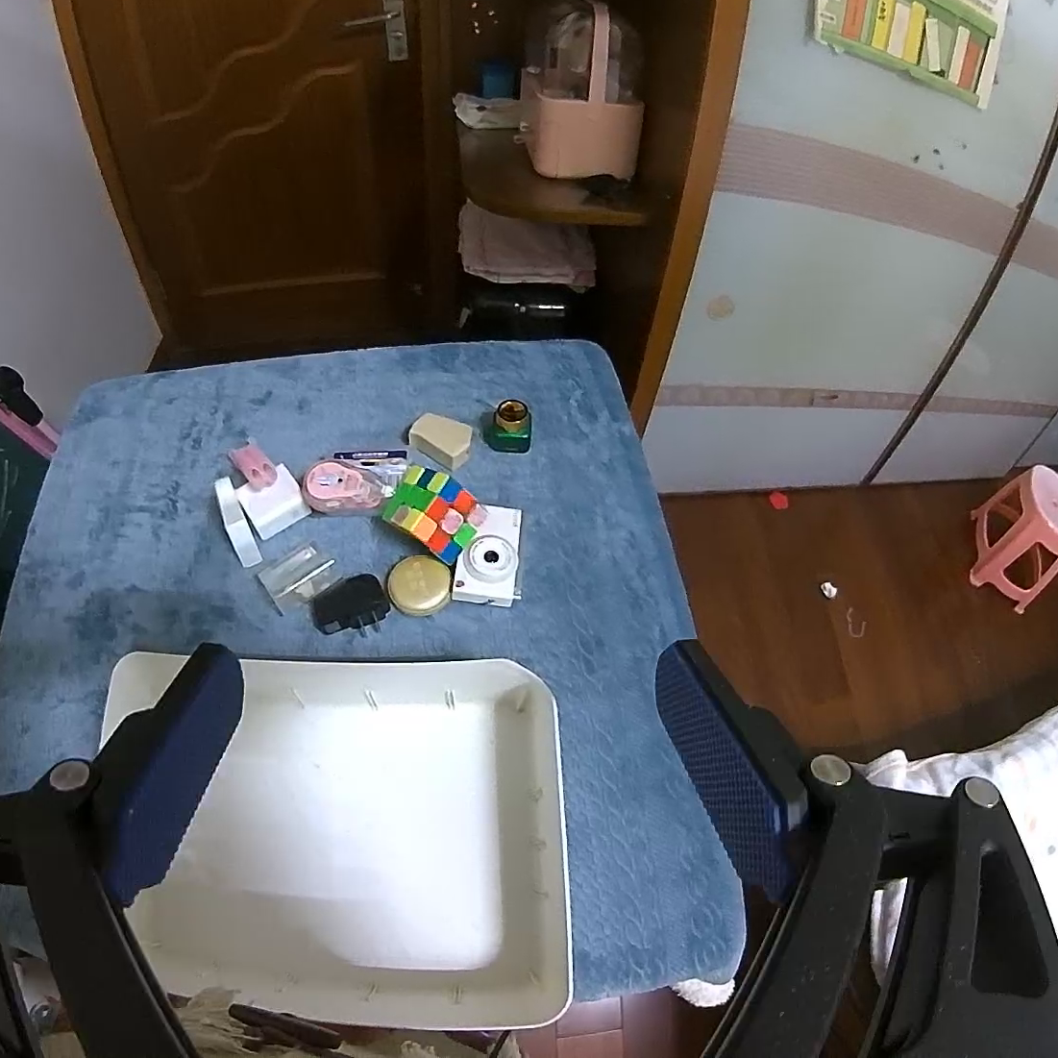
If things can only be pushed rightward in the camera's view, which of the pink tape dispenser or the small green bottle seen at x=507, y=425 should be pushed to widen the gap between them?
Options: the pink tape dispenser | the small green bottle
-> the small green bottle
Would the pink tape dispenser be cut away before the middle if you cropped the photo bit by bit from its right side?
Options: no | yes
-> no
